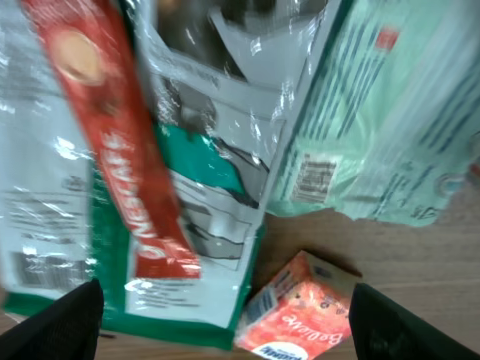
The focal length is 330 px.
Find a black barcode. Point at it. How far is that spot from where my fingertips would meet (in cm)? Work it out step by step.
Where the fingertips would meet: at (225, 298), depth ≈ 9.5 cm
Black barcode: at (316, 171), depth ≈ 12.7 cm
Forward = object depth − fingertip depth = 12.7 − 9.5 = 3.2 cm
Right of the fingertips ≈ 3.6 cm
Down from the fingertips ≈ -3.8 cm
Distance = √(forward² + right² + down²) = √(3.2² + 3.6² + (-3.8)²) = 6.1 cm
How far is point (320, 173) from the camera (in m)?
0.13
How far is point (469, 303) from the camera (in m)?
0.21
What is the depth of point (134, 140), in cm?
12.0
